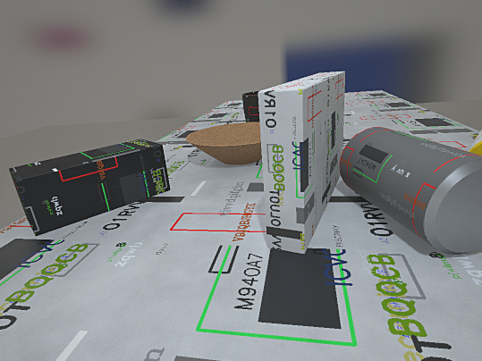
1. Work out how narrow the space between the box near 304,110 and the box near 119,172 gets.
around 15.2 cm
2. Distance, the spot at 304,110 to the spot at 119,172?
around 21.4 cm
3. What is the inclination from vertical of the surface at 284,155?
around 0 degrees
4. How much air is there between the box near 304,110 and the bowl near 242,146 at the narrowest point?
around 4.8 cm
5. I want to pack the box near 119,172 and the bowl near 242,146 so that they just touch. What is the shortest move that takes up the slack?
around 5.7 cm
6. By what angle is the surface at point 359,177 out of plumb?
around 1 degree
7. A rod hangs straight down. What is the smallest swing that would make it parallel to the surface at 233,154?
around 50 degrees
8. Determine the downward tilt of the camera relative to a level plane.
around 20 degrees
